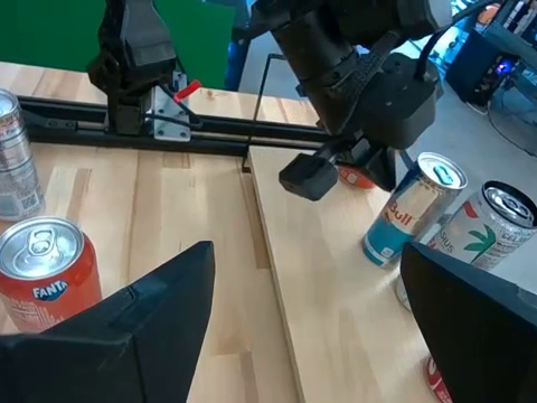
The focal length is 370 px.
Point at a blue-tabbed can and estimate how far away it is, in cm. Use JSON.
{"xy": [431, 186], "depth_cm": 35.2}
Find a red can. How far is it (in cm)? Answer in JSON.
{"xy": [43, 268], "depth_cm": 24.2}
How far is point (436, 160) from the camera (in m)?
0.36
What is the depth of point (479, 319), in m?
0.07
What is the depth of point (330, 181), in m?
0.31
